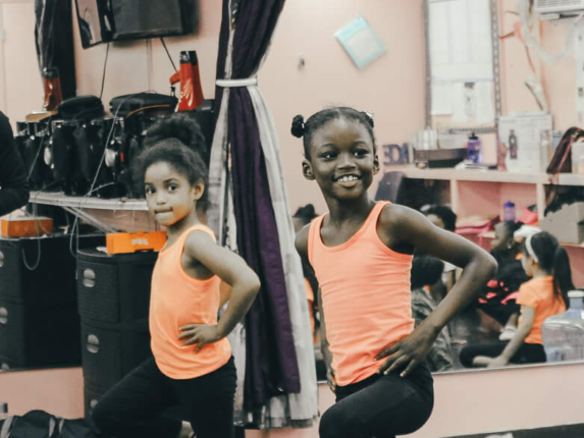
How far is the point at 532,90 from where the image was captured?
5.60m

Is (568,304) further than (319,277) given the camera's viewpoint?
Yes

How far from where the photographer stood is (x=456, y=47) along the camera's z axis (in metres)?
5.40

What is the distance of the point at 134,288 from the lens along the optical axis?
436 centimetres

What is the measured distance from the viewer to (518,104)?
5.57m

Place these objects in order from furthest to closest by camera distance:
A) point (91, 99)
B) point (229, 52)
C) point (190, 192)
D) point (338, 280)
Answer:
1. point (91, 99)
2. point (229, 52)
3. point (190, 192)
4. point (338, 280)

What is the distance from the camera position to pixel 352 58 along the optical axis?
207 inches

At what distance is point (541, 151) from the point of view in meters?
5.66

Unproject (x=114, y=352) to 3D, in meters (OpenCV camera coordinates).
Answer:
(-0.59, 0.44, 4.38)

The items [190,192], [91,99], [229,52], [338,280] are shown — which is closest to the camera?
[338,280]

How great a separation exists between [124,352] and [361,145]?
5.68 ft

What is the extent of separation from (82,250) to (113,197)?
235mm

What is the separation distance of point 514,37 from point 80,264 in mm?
2163

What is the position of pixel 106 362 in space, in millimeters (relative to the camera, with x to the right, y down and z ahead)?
(-617, 478, 4420)

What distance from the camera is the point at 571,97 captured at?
5.63 metres

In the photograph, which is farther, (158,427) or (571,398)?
(571,398)

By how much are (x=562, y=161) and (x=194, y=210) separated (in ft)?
8.47

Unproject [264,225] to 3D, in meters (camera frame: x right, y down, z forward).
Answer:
(-0.09, 0.02, 4.23)

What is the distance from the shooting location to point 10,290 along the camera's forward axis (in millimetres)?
4766

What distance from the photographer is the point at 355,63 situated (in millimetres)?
5260

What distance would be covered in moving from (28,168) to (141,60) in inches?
24.0

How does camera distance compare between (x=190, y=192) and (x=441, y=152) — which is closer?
(x=190, y=192)

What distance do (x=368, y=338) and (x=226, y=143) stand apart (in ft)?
5.13
